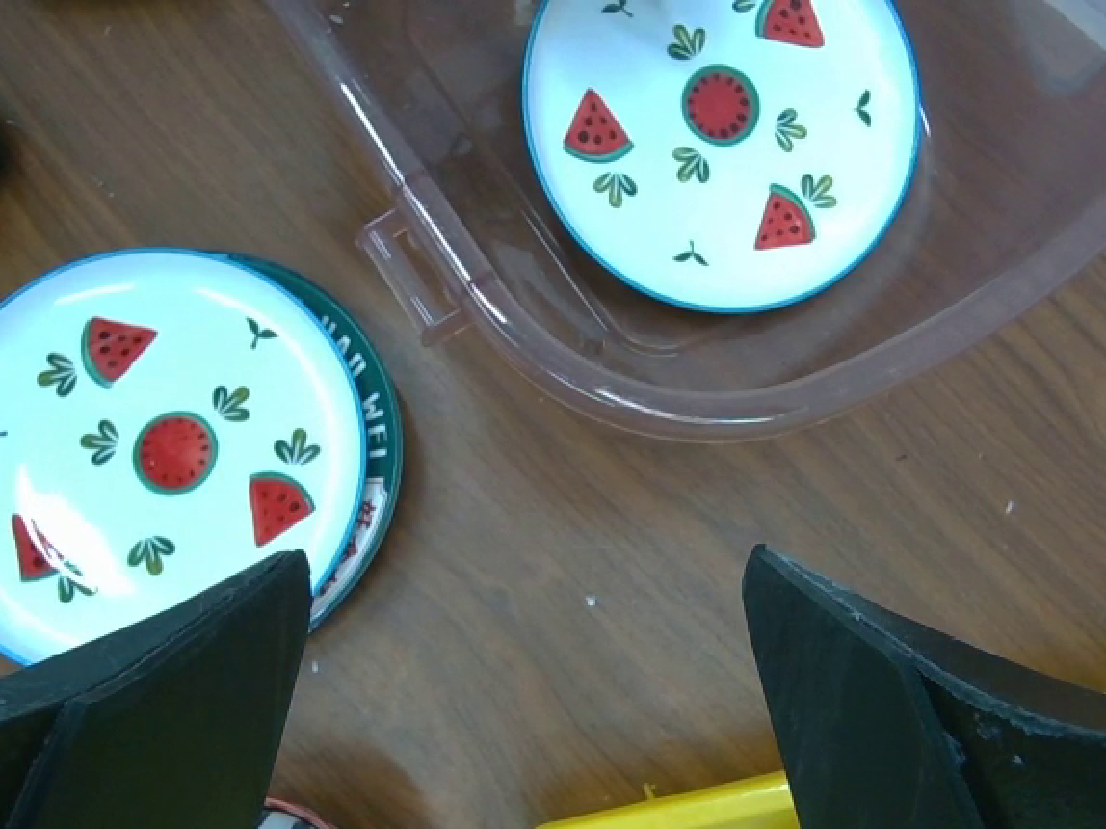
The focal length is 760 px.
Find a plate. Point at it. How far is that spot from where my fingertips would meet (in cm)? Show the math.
Where the fingertips would meet: pixel (524, 566), depth ≈ 14.9 cm
Plate: pixel (723, 149), depth ≈ 38.9 cm
Ahead = object depth − fingertip depth = 38.9 − 14.9 = 24.0 cm
Right of the fingertips ≈ 10.0 cm
Down from the fingertips ≈ -18.6 cm
Distance = √(ahead² + right² + down²) = √(24.0² + 10.0² + (-18.6)²) = 32.0 cm
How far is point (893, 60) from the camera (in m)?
0.395
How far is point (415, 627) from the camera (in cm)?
37.5
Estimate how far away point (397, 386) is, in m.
0.396
